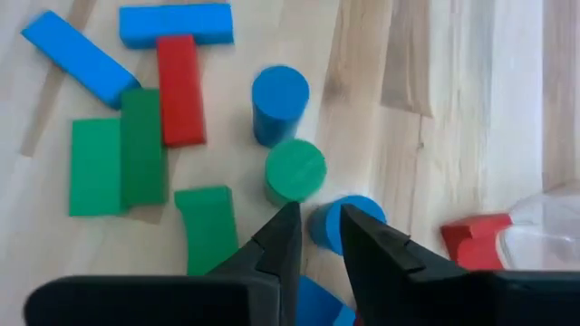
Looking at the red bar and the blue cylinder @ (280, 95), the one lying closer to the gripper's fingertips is the blue cylinder.
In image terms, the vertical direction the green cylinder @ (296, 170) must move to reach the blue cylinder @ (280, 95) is up.
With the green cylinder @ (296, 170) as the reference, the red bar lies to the left in the picture.
